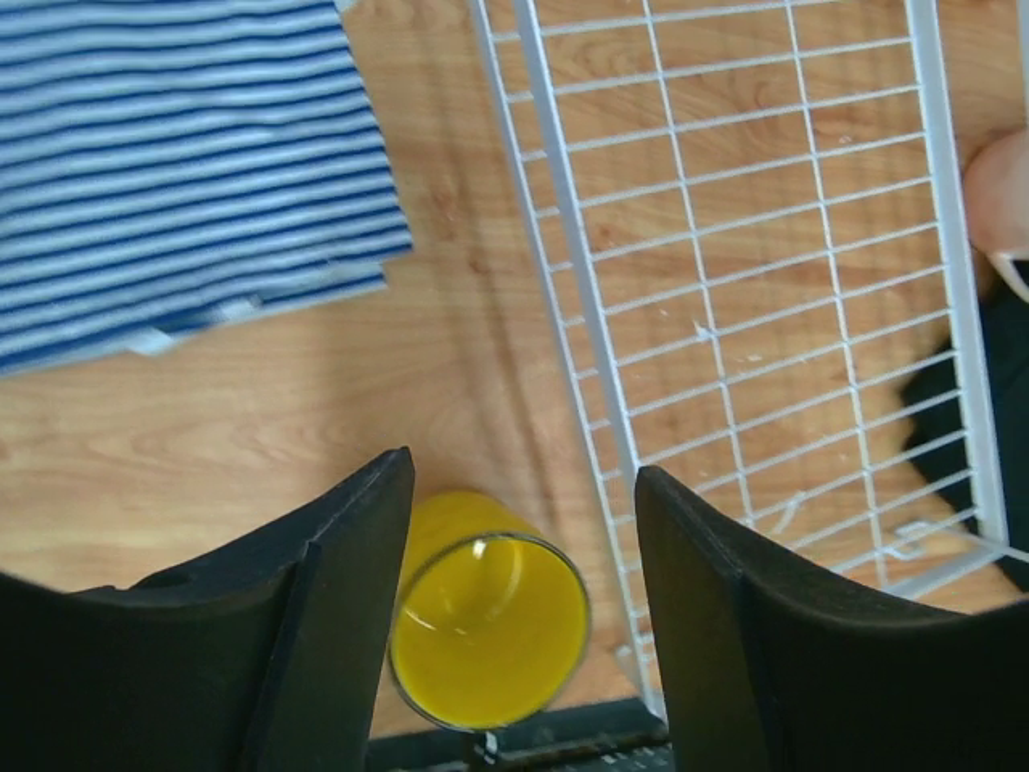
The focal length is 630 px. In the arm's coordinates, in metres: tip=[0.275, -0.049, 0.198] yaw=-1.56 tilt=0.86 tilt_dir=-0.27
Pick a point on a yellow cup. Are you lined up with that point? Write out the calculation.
Yellow cup: at (491, 628)
Where the gripper would land if lowered vertically: (414, 404)
Gap right in the picture ≈ 0.039 m
Gap up in the picture ≈ -0.115 m
Picture right, in the arm's axes = (cos(yaw), sin(yaw)) = (cos(-1.56), sin(-1.56)) = (0.011, -1.000)
Picture up, in the arm's axes = (-sin(yaw), cos(yaw)) = (1.000, 0.011)
Move = gap right × picture right + gap up × picture up = 0.039 × (0.011, -1.000) + (-0.115) × (1.000, 0.011) = (-0.115, -0.040) m
Target = tip + move = (0.275, -0.049) + (-0.115, -0.040) = (0.160, -0.089) m
Length of the move = √((-0.115)² + (-0.040)²) = 0.122 m
Lined up (within 0.02 m)? 0.122 ≥ 0.02, so no
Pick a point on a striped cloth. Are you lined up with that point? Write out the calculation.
Striped cloth: at (198, 180)
Where the gripper would land if lowered vertically: (414, 404)
Gap right in the picture ≈ -0.100 m
Gap up in the picture ≈ 0.101 m
Picture right, in the arm's axes = (cos(yaw), sin(yaw)) = (cos(-1.56), sin(-1.56)) = (0.011, -1.000)
Picture up, in the arm's axes = (-sin(yaw), cos(yaw)) = (1.000, 0.011)
Move = gap right × picture right + gap up × picture up = -0.100 × (0.011, -1.000) + 0.101 × (1.000, 0.011) = (0.100, 0.101) m
Target = tip + move = (0.275, -0.049) + (0.100, 0.101) = (0.375, 0.052) m
Length of the move = √(0.100² + 0.101²) = 0.142 m
Lined up (within 0.02 m)? 0.142 ≥ 0.02, so no
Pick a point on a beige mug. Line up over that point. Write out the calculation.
Beige mug: at (999, 172)
Where the gripper would land if lowered vertically: (414, 404)
Gap right in the picture ≈ 0.369 m
Gap up in the picture ≈ 0.153 m
Picture right, in the arm's axes = (cos(yaw), sin(yaw)) = (cos(-1.56), sin(-1.56)) = (0.011, -1.000)
Picture up, in the arm's axes = (-sin(yaw), cos(yaw)) = (1.000, 0.011)
Move = gap right × picture right + gap up × picture up = 0.369 × (0.011, -1.000) + 0.153 × (1.000, 0.011) = (0.157, -0.367) m
Target = tip + move = (0.275, -0.049) + (0.157, -0.367) = (0.432, -0.416) m
Length of the move = √(0.157² + (-0.367)²) = 0.399 m
Lined up to begin with (within 0.02 m)? 0.399 ≥ 0.02, so no
